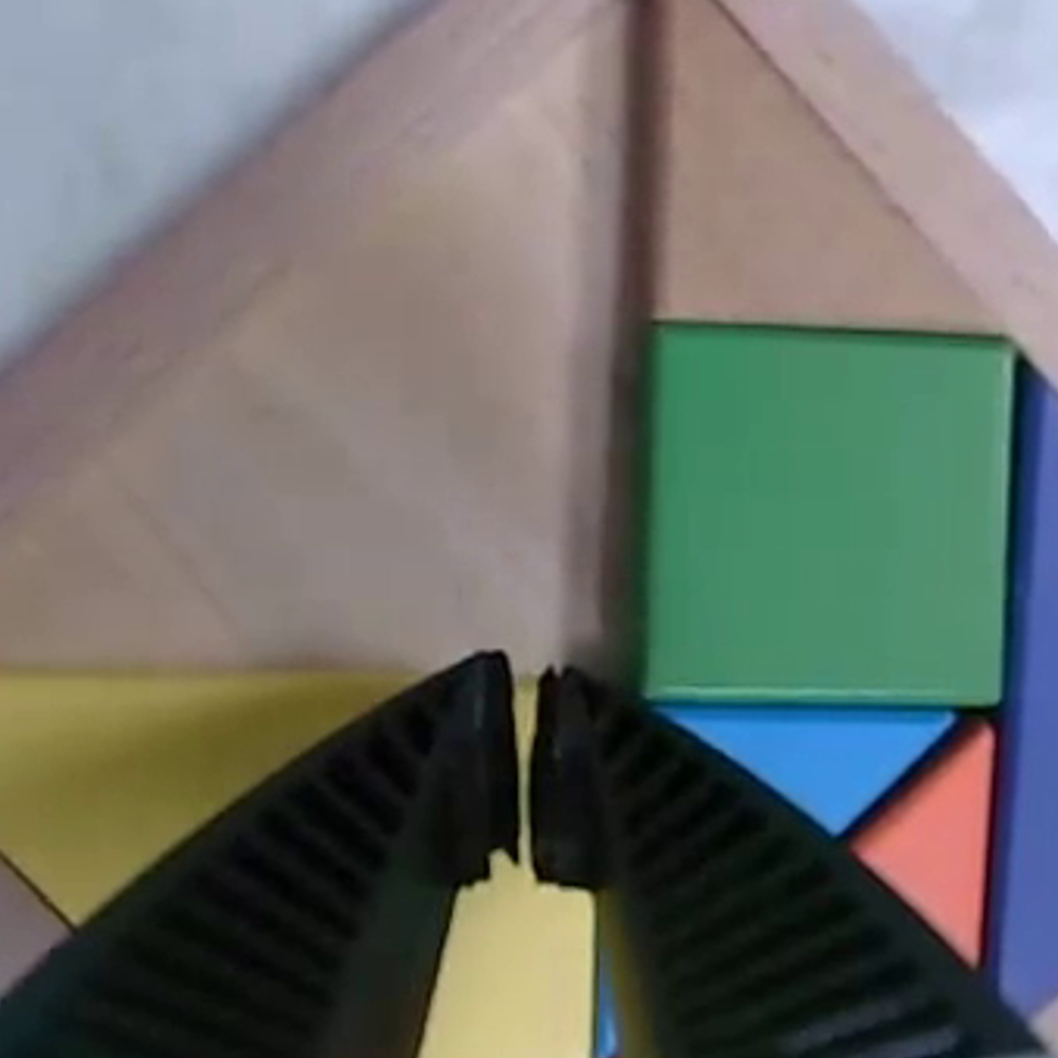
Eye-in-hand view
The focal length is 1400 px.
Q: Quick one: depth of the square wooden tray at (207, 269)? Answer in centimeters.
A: 13.2
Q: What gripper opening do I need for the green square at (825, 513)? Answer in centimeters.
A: 3.5
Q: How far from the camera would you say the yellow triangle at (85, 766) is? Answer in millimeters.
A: 131
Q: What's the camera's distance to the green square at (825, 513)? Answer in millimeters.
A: 132
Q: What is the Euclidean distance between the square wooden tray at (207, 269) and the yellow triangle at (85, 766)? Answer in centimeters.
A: 4.8
